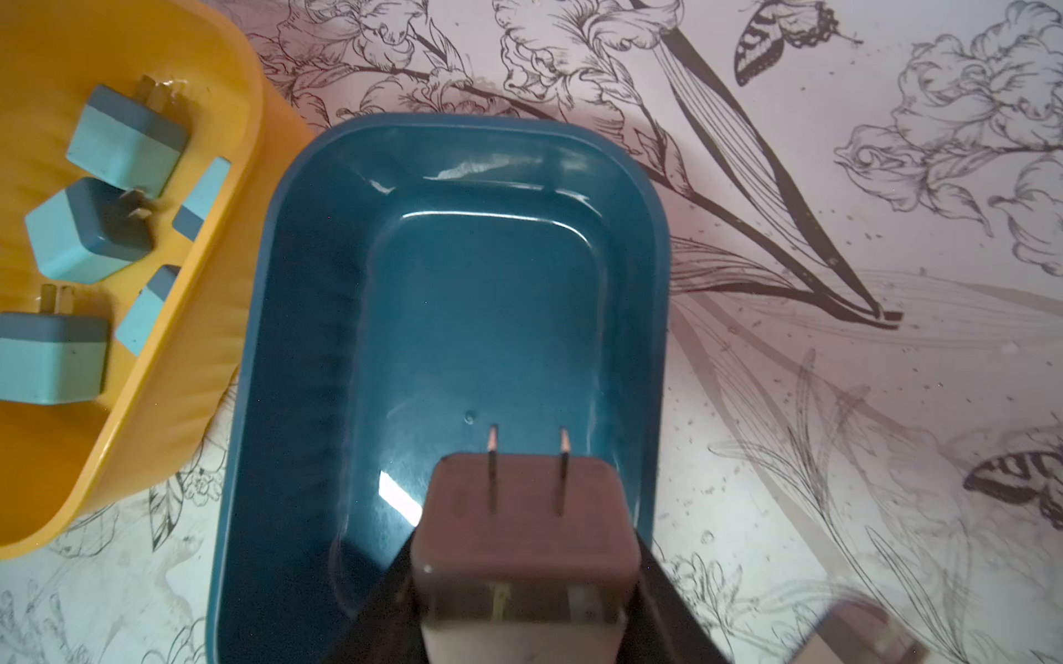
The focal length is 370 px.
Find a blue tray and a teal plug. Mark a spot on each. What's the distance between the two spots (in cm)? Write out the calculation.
Blue tray: at (459, 300), depth ≈ 21.3 cm
Teal plug: at (86, 227), depth ≈ 20.4 cm
Difference across the image ≈ 20.7 cm
Depth difference = 21.3 − 20.4 = 0.9 cm
Total distance = √(difference across the image² + depth difference²) = √(20.7² + 0.9²) = 20.7 cm
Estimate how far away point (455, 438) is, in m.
0.207
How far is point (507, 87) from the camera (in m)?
0.221
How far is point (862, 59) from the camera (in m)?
0.203
